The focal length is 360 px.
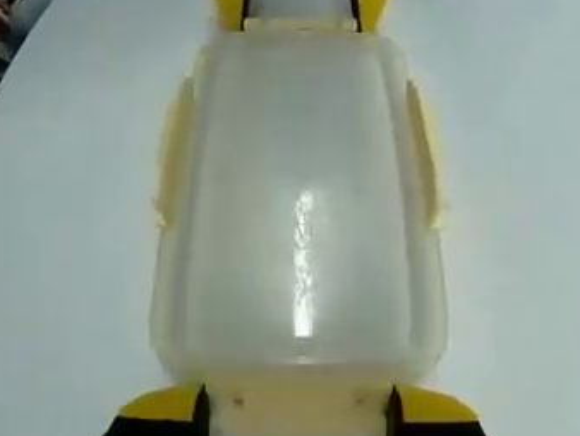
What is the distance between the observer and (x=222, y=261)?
12.8 cm

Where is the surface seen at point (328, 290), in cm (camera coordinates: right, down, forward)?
(1.3, 2.5, 12.4)

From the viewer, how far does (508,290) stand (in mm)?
135

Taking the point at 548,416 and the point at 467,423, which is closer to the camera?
the point at 467,423

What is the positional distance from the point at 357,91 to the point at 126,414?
15.3cm

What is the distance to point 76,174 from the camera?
0.16m

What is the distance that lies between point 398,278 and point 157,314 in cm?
9.1

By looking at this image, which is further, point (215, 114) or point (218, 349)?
point (215, 114)

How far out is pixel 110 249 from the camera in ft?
0.47

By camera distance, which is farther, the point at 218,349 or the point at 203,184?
the point at 203,184

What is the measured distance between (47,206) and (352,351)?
15.6 cm

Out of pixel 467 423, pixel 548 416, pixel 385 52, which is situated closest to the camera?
pixel 467 423

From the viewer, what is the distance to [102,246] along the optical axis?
14.4cm

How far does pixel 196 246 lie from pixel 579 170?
0.21m

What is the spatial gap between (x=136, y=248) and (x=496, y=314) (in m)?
0.15

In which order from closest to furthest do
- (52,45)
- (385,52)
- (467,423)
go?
(467,423) < (385,52) < (52,45)

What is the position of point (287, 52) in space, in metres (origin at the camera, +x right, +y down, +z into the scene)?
(-0.001, -0.081, 0.165)

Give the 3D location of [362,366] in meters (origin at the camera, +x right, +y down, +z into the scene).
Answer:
(0.024, 0.050, 0.113)

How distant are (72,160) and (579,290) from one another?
0.26 meters

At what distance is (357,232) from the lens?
5.21 inches

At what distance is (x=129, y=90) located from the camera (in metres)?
0.18

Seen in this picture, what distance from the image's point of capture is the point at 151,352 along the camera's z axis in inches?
4.97

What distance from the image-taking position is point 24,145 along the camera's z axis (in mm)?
168
